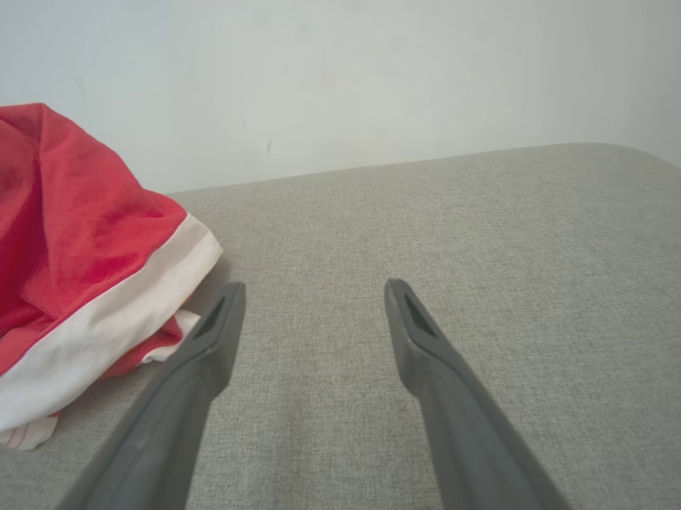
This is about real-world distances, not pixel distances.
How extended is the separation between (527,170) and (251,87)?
0.408m

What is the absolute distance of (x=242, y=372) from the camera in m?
0.187

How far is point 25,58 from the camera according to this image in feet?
1.670

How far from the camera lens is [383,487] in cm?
13.8

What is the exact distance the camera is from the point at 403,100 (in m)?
0.550

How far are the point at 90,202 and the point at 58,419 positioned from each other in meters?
0.124

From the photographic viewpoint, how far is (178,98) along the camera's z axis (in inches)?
21.45

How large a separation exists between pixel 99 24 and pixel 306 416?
0.623m

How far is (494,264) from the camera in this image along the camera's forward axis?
0.238 meters

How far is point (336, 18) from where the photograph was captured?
496mm

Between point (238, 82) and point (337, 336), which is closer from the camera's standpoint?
point (337, 336)

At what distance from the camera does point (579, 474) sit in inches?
5.23

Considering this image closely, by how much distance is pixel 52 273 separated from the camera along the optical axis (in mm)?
182

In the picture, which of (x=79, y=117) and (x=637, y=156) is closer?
(x=637, y=156)

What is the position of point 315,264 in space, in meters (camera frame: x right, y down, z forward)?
(-0.019, 0.007, 0.258)

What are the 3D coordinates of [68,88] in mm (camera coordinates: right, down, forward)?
(-430, -264, 534)

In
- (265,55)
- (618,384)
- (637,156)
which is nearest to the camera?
(618,384)

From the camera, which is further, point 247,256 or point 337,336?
point 247,256

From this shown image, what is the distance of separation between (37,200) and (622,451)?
322 mm

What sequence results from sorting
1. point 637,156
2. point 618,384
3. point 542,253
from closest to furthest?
point 618,384 < point 542,253 < point 637,156

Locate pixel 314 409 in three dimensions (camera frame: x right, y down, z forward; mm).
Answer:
(-13, 77, 167)

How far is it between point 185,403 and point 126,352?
0.466 feet

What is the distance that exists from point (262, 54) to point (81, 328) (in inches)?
19.10
